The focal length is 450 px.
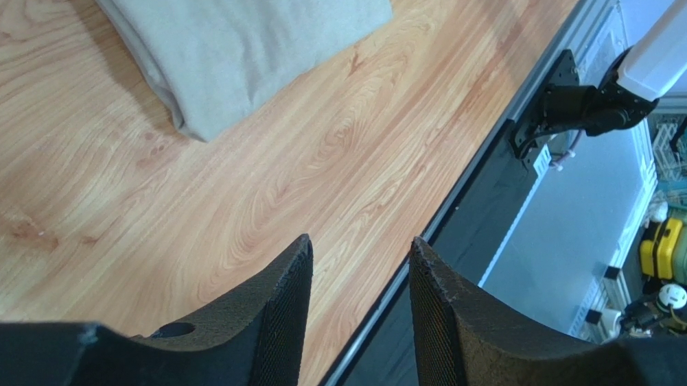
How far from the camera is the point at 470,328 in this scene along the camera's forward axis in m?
0.076

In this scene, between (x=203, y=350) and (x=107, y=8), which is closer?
(x=203, y=350)

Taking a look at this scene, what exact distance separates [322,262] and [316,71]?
0.175 metres

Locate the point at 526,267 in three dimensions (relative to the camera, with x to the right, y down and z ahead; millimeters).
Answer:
(281, 114, 673)

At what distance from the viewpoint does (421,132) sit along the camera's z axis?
0.485m

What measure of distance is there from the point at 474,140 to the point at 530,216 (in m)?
0.190

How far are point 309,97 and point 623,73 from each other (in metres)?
0.375

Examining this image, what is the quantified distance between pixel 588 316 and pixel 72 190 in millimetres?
910

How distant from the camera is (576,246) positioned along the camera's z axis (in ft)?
2.580

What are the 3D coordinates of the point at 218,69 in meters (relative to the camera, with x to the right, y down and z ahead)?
(-0.089, -0.089, 0.322)

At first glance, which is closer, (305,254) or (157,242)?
(305,254)

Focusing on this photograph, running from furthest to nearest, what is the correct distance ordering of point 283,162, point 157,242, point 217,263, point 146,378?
point 283,162
point 217,263
point 157,242
point 146,378

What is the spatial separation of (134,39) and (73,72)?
0.139 ft

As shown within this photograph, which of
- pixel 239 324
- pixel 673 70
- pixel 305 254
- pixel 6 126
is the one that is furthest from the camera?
pixel 673 70

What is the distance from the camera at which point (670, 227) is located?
3.335 metres

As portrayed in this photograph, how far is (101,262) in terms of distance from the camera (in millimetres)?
302

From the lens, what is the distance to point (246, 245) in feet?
1.209

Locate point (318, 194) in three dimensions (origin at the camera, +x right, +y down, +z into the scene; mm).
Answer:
(-22, 1, 409)

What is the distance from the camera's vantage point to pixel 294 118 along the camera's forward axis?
0.382m

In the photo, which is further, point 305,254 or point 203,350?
point 305,254

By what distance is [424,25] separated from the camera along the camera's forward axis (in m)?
0.466

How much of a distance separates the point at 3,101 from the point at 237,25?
0.503 ft

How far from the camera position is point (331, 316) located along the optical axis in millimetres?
440
